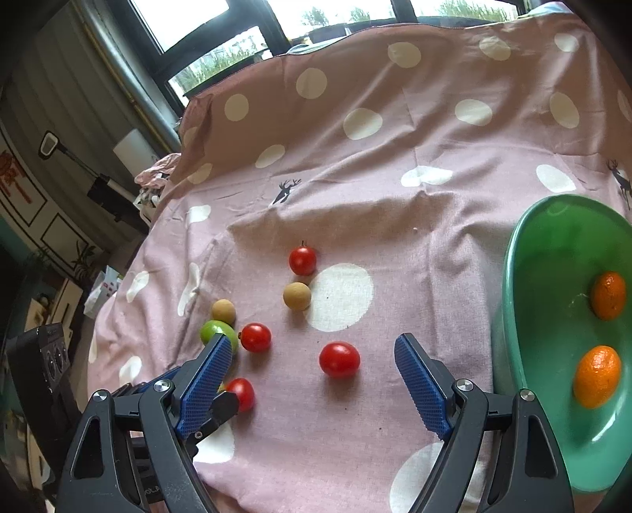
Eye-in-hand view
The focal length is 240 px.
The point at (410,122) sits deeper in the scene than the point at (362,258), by 73 millimetres.
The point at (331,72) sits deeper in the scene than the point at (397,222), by 140 millimetres.
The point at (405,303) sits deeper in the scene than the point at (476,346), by 63 millimetres.
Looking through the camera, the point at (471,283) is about 148 millimetres away.
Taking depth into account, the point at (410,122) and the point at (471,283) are 290 millimetres apart.
